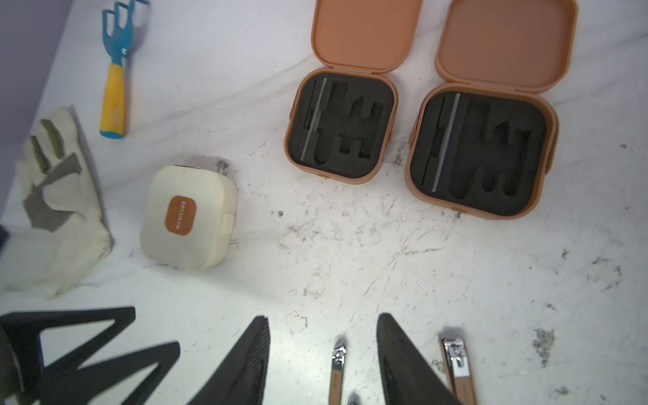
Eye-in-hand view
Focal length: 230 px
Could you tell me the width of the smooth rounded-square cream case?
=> 111 millimeters
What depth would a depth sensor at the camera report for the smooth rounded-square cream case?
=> 258 millimeters
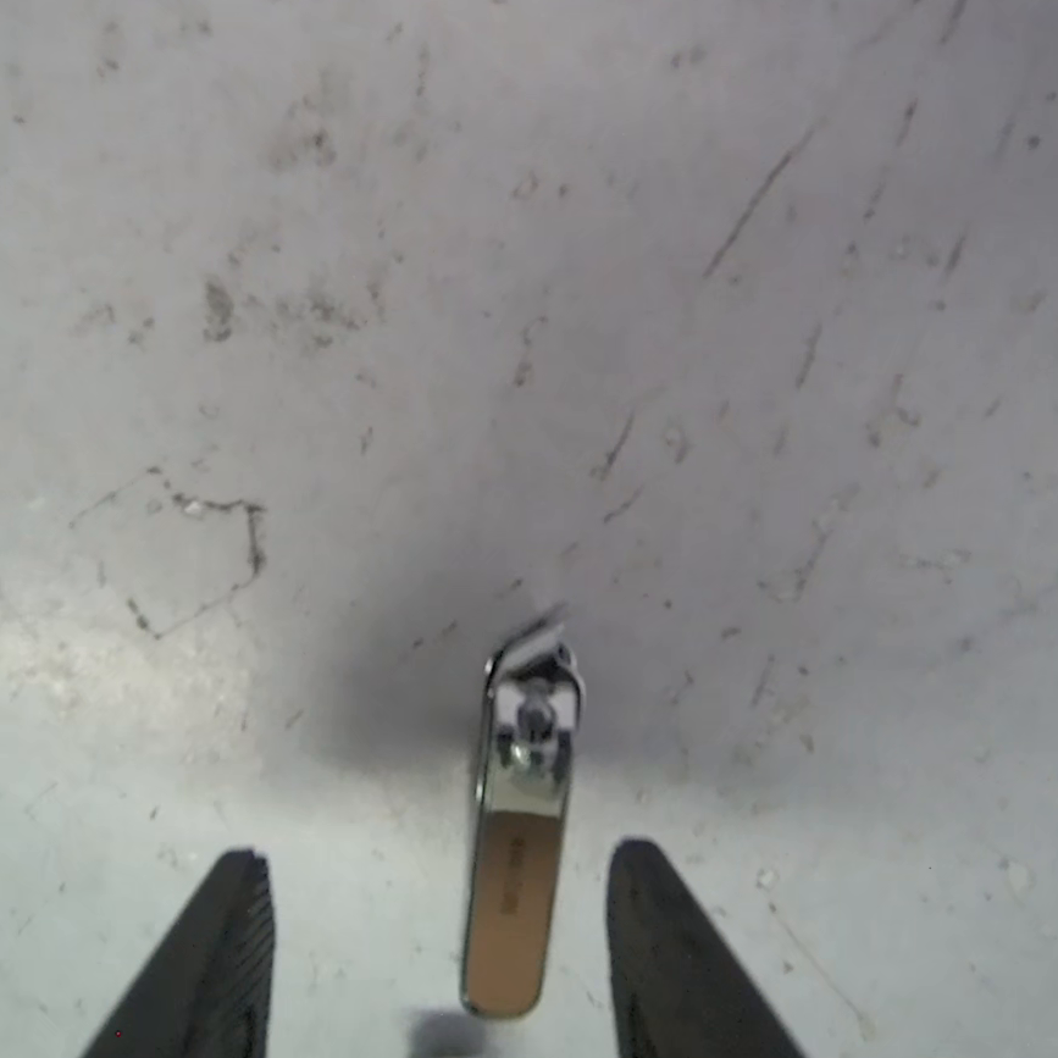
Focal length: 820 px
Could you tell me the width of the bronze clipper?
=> 12 millimeters
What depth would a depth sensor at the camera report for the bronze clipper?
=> 109 millimeters
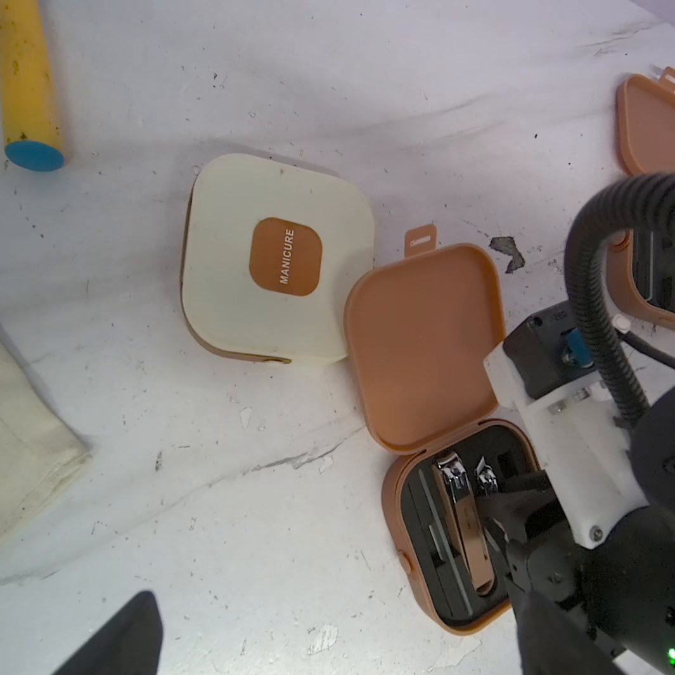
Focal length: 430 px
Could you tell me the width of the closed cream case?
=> 103 millimeters
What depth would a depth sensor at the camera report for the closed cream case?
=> 241 millimeters
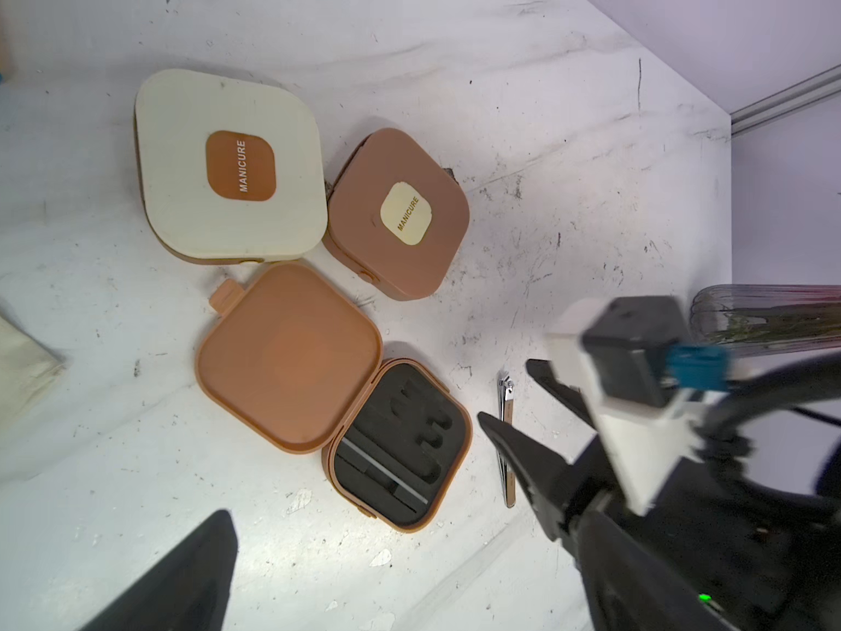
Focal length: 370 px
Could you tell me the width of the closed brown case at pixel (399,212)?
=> 108 millimeters
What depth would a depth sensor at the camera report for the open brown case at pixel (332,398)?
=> 272 millimeters
